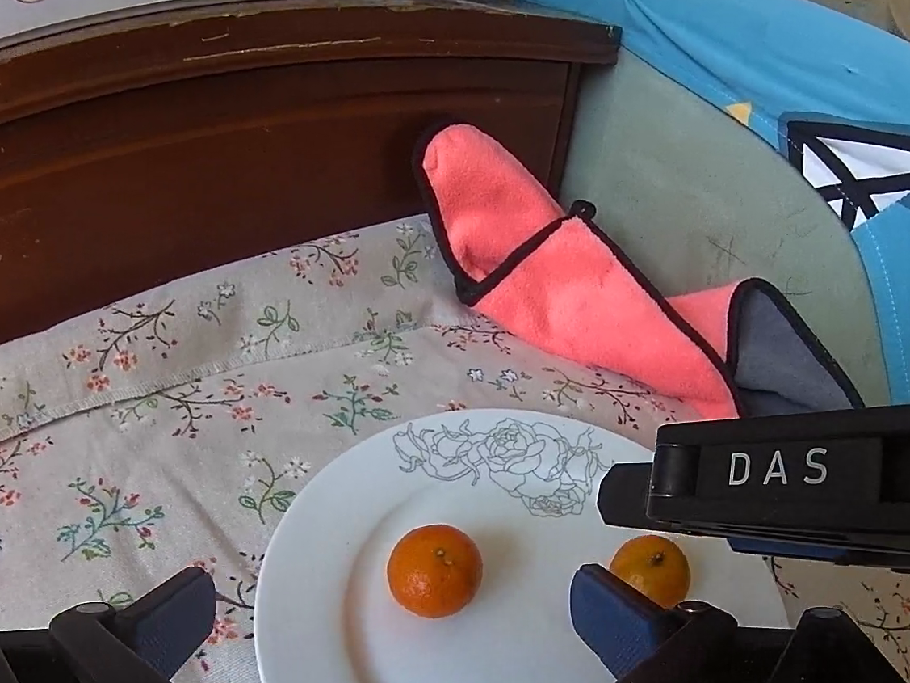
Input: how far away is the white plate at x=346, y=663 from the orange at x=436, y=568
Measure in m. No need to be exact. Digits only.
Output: 0.04
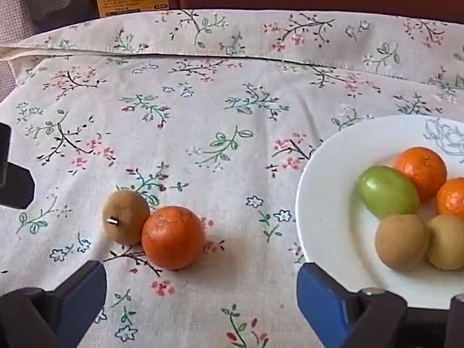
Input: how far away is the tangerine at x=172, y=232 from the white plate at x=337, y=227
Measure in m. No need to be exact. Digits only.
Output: 0.09
